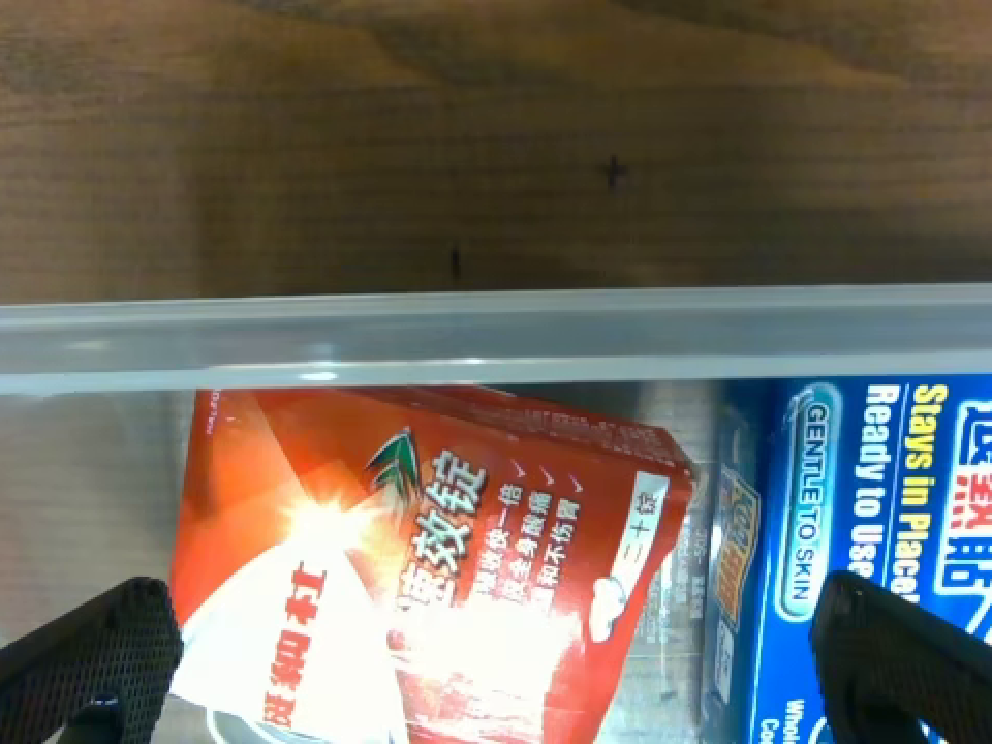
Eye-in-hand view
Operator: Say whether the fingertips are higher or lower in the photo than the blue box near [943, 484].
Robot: lower
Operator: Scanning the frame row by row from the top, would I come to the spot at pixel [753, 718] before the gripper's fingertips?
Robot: no
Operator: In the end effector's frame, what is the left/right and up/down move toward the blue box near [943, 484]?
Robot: right: 3.2 in / up: 0.2 in
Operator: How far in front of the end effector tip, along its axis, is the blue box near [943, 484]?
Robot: 1.0 in
